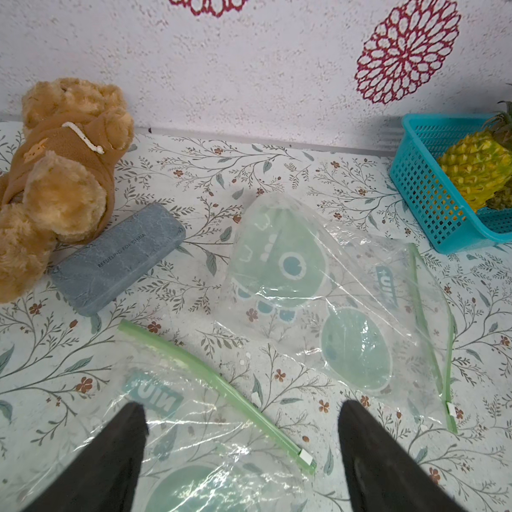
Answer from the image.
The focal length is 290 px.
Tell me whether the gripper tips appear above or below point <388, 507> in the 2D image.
above
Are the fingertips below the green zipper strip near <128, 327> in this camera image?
yes
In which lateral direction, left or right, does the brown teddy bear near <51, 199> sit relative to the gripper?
left
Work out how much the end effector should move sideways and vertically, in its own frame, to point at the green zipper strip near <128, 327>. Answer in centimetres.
14.5 left; 14.3 down
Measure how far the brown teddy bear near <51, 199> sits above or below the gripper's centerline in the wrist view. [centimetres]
1.8 up
